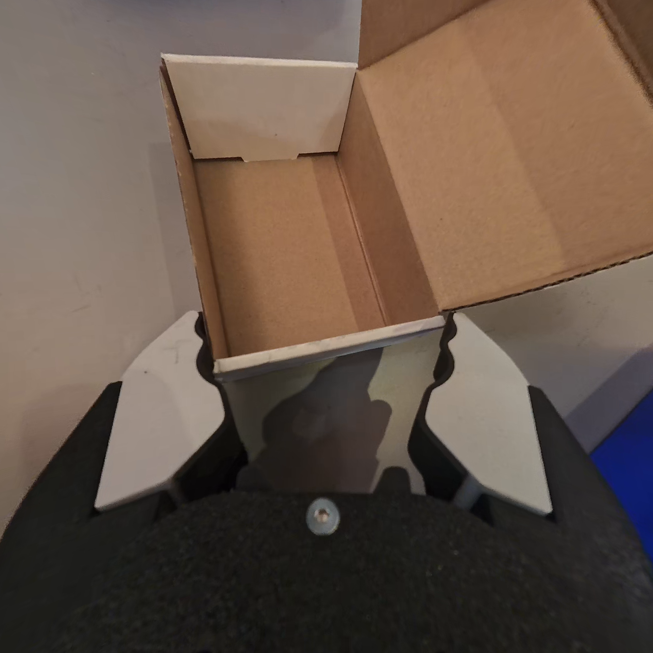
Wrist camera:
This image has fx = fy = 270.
Input: Need depth of the spot at <256, 157> from the camera.
Output: 18.7 centimetres.
Input: In this picture, how far from the camera is the spot at <495, 242>?
Output: 12.4 centimetres.
Input: How far is the blue bin @ <629, 459> from where the picture was taken?
Output: 16.4 centimetres.
Input: what depth is the spot at <512, 205> at
Output: 12.3 centimetres.
Input: How far into the scene is the spot at <133, 27>, counting from the camera?
Output: 19.7 centimetres.
